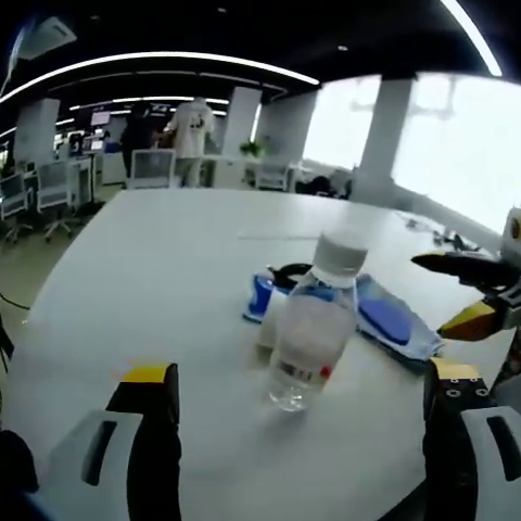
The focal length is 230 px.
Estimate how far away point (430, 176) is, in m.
2.180
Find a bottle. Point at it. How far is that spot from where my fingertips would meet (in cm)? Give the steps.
Where the fingertips would meet: pixel (290, 356), depth ≈ 12.4 cm
Bottle: pixel (316, 325), depth ≈ 14.9 cm
Forward = object depth - fingertip depth = 14.9 - 12.4 = 2.5 cm
Right of the fingertips ≈ 1.7 cm
Down from the fingertips ≈ -1.3 cm
Total distance = √(forward² + right² + down²) = √(2.5² + 1.7² + (-1.3)²) = 3.3 cm
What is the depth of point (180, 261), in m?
0.404
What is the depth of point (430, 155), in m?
2.123
